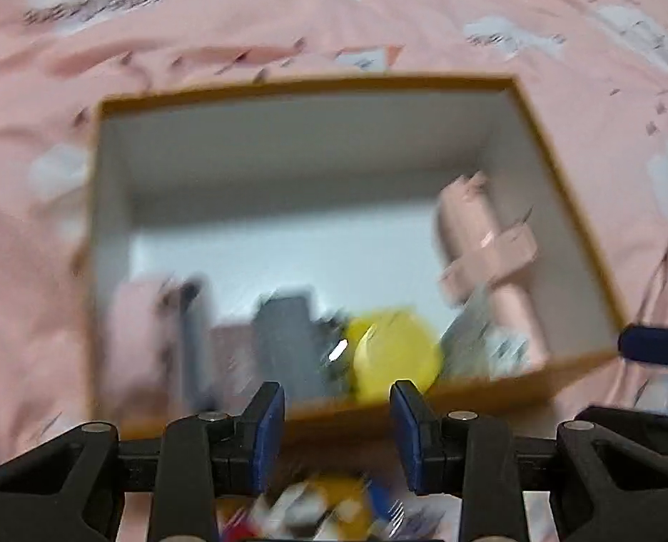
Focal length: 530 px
Determine whether the spot at (351, 129) or the spot at (183, 112) is closer to the camera.
spot at (183, 112)
Tell me the distance between the camera and the spot at (56, 477). Give it in cm. Leave out the unit.
8.1
How far off is the spot at (323, 364) from whoever took this picture in cm? Leave out the unit.
28.9
I need the actual distance from the spot at (323, 364) to the spot at (351, 129), not the on-screen one. Give it in cm. Leave out the unit.
18.8
Distance of the spot at (375, 504) from the lens in cm? Leave out the unit.
28.6
Can you tell if the spot at (316, 67) is closer to the camera than the spot at (407, 45)? (yes/no)
yes
Judging from the image, how far is the spot at (375, 504) from the spot at (183, 112) in cm? Leave out the unit.
27.6
